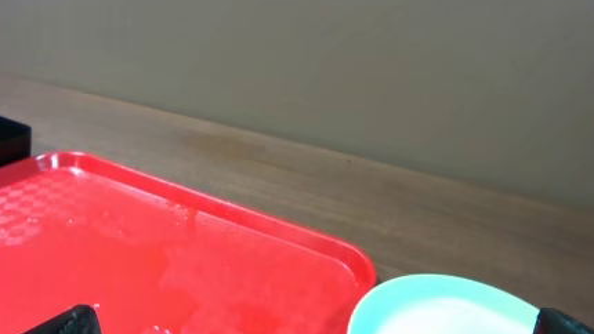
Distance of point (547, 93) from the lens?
0.531 m
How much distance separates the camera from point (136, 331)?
0.322 m
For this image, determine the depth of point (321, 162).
0.614 m
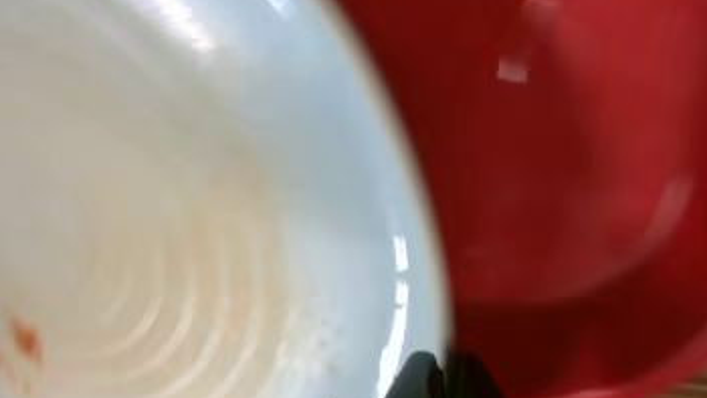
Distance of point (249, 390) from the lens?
0.145 m
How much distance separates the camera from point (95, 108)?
0.129 m
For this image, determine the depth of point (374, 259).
0.121 m
